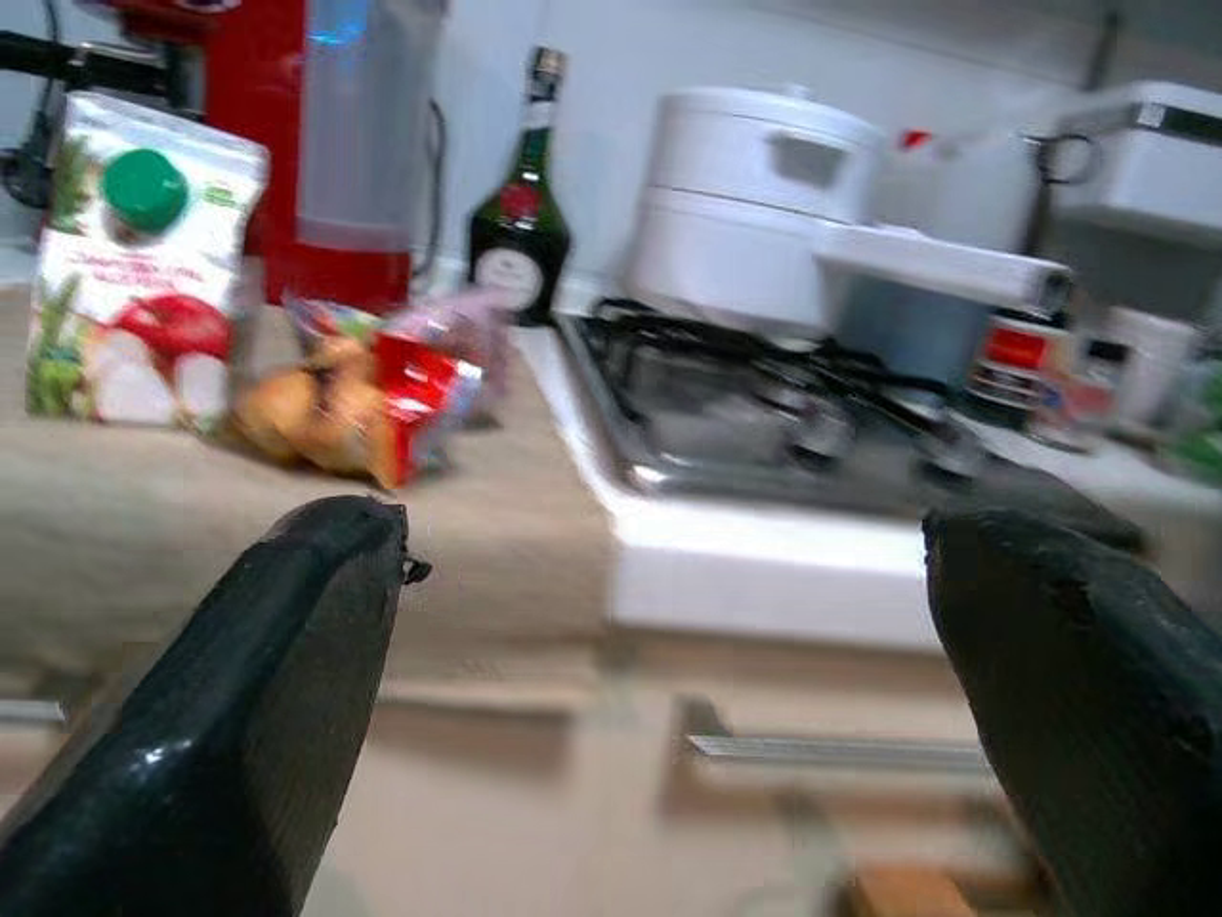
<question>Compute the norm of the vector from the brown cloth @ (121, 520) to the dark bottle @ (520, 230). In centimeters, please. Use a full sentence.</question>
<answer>The segment joining the brown cloth @ (121, 520) and the dark bottle @ (520, 230) has a length of 48 cm.</answer>
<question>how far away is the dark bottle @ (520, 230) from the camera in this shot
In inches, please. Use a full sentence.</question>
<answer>Seen from the camera, the dark bottle @ (520, 230) lies at a depth of 27 in.</answer>
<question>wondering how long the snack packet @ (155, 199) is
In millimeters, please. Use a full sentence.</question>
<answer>The length of the snack packet @ (155, 199) is about 119 mm.</answer>
